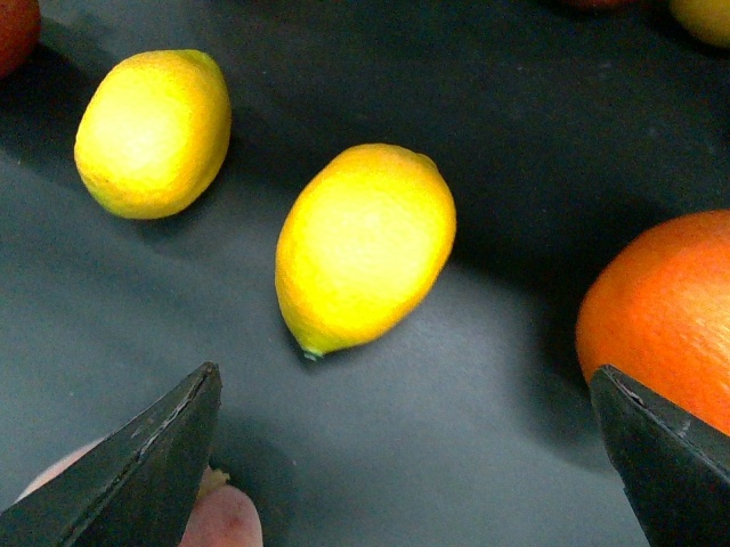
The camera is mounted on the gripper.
If the camera-carrying gripper advances 0.042m, do the fingertips stop short of the point even with the lemon @ <365, 244>? True or false? True.
Please say whether the lemon @ <365, 244> appears left or right of the orange @ <662, 320> in the photo. Left.
